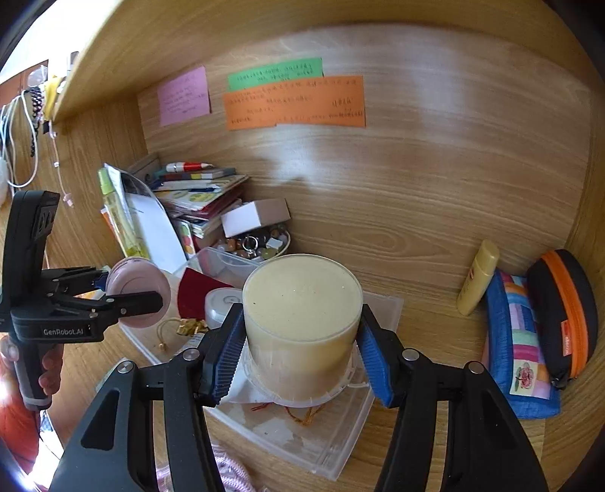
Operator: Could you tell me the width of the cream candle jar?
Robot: Something like 46 millimetres.
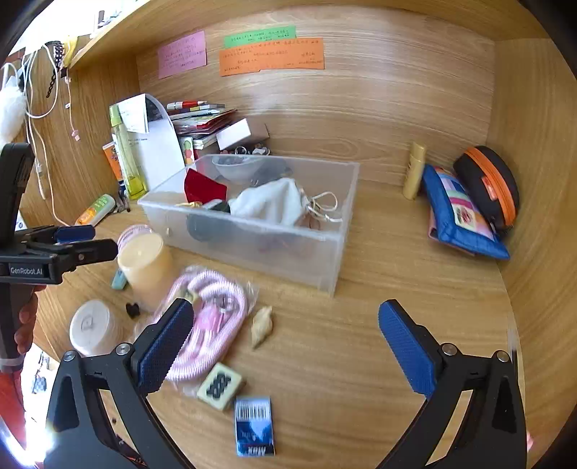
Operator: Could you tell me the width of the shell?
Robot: Something like 20 millimetres.
